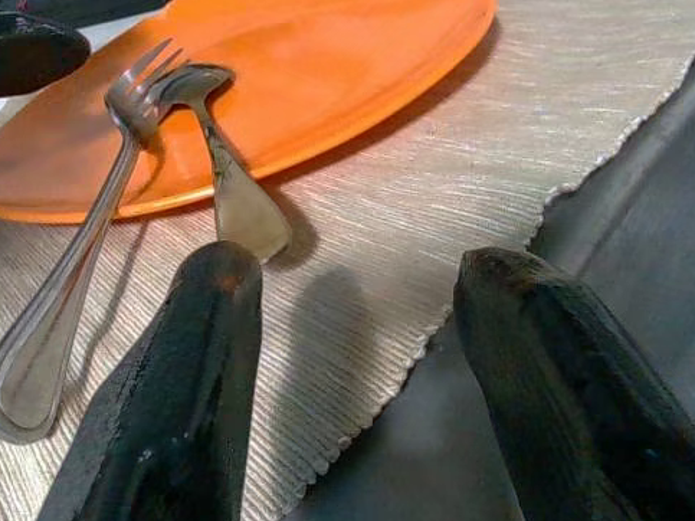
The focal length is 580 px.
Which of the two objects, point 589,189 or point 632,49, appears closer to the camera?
point 589,189

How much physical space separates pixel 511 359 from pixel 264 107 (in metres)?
0.17

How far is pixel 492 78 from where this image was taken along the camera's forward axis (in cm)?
19.7

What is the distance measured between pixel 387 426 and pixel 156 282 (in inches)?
3.18

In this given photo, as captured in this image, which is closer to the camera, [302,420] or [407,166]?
[302,420]

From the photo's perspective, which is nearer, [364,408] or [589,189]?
[364,408]

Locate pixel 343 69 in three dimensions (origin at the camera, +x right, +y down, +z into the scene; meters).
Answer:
(-0.002, -0.077, 0.223)

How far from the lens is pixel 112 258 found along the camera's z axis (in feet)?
0.57

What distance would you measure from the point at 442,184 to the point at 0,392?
122 millimetres

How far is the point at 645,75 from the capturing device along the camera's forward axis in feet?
0.58

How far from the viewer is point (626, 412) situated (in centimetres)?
6.3

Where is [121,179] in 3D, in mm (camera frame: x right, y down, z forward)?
(-78, -28, 191)

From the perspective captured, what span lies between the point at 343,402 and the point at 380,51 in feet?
0.52

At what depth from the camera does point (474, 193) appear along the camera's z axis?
0.503 feet

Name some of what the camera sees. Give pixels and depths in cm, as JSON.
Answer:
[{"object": "steel fork", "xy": [85, 264], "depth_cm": 16.3}]

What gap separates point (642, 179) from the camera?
0.530ft

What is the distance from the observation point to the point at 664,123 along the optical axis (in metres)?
0.17

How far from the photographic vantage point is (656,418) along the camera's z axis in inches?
2.48
